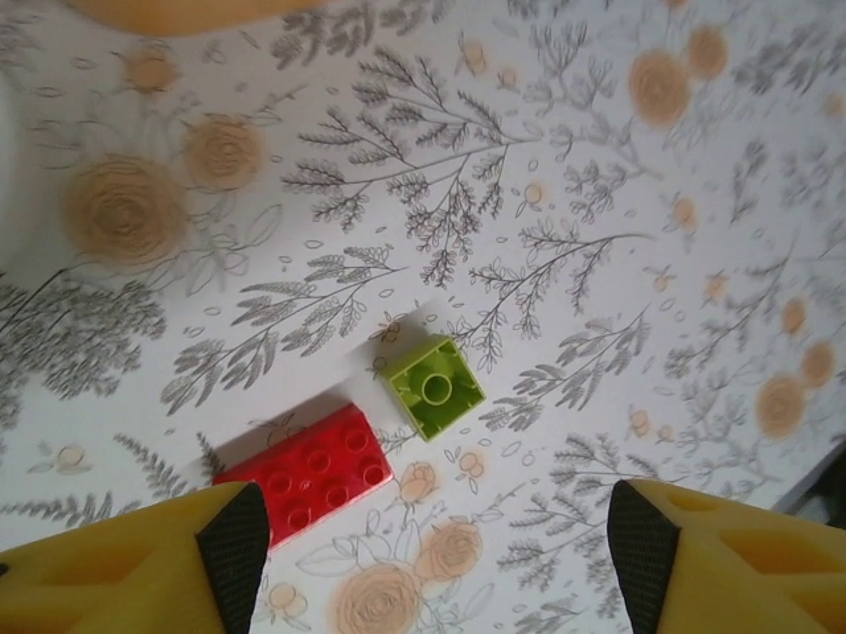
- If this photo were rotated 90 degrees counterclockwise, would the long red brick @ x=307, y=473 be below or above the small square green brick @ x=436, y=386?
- below
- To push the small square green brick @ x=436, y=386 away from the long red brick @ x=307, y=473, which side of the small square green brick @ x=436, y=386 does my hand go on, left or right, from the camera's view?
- left
